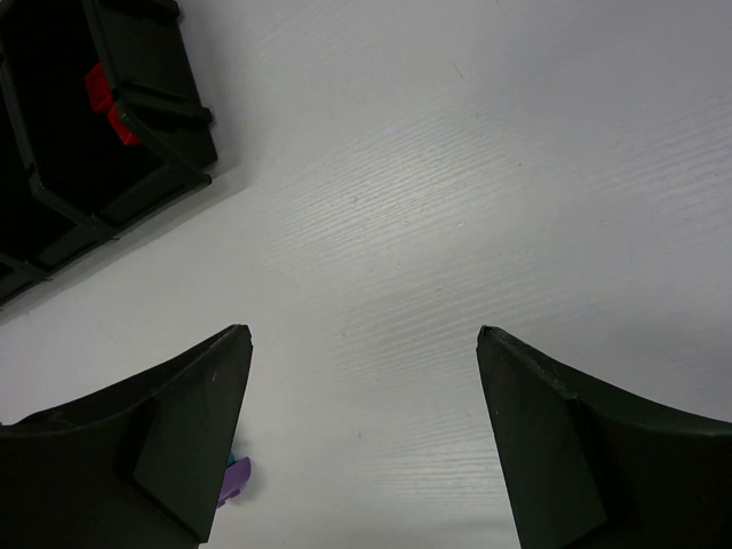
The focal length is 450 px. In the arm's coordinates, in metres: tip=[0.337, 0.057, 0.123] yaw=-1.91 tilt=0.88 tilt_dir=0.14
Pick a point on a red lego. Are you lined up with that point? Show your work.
Red lego: pixel (101, 97)
Spot straight below the gripper: (472, 289)
Offset right in the image ≈ -0.306 m
Offset up in the image ≈ 0.145 m
Image right, in the arm's axes = (cos(yaw), sin(yaw)) = (cos(-1.91), sin(-1.91)) = (-0.333, -0.943)
Image up, in the arm's axes = (-sin(yaw), cos(yaw)) = (0.943, -0.333)
Move = offset right · image right + offset up · image up = -0.306 · (-0.333, -0.943) + 0.145 · (0.943, -0.333) = (0.239, 0.240) m
Goal = tip + move = (0.337, 0.057) + (0.239, 0.240) = (0.576, 0.297) m
Distance to move = √(0.239² + 0.240²) = 0.339 m
Lined up (within 0.02 m)? 0.339 ≥ 0.02, so no
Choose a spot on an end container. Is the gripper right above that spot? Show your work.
End container: pixel (172, 126)
Spot straight below the gripper: (472, 289)
Offset right in the image ≈ -0.200 m
Offset up in the image ≈ 0.106 m
Image right, in the arm's axes = (cos(yaw), sin(yaw)) = (cos(-1.91), sin(-1.91)) = (-0.333, -0.943)
Image up, in the arm's axes = (-sin(yaw), cos(yaw)) = (0.943, -0.333)
Move = offset right · image right + offset up · image up = -0.200 · (-0.333, -0.943) + 0.106 · (0.943, -0.333) = (0.167, 0.153) m
Goal = tip + move = (0.337, 0.057) + (0.167, 0.153) = (0.504, 0.210) m
Distance to move = √(0.167² + 0.153²) = 0.226 m
Lined up (within 0.02 m)? 0.226 ≥ 0.02, so no
